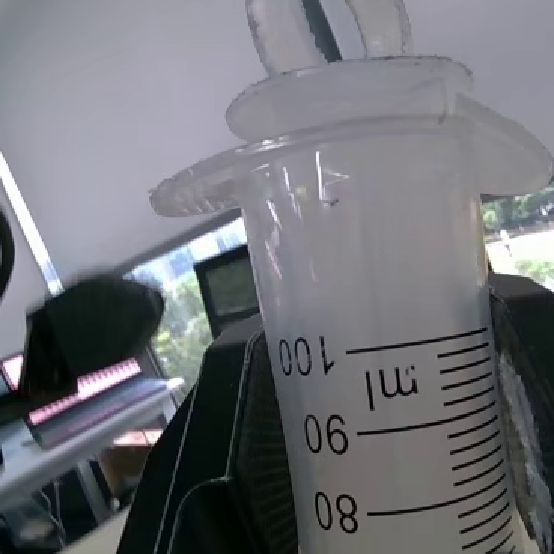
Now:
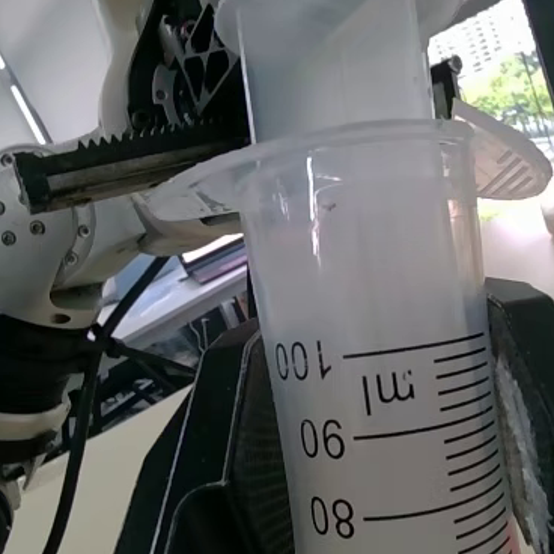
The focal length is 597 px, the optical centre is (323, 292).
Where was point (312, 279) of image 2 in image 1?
moved
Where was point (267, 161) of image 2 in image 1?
moved
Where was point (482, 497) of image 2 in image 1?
on the gripper
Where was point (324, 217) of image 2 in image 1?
moved
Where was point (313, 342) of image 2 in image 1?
moved
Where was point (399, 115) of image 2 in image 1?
moved
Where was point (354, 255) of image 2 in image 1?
moved
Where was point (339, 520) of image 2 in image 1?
moved
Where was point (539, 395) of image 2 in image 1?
on the gripper
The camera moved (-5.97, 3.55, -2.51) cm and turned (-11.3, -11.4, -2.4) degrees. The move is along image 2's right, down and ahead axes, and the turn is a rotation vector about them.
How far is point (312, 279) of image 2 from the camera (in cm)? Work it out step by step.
Match in image 1: it moved, so can't triangulate
Depth: about 7.7 cm
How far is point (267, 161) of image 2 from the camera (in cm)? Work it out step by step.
Match in image 1: it moved, so can't triangulate
Depth: about 7.9 cm
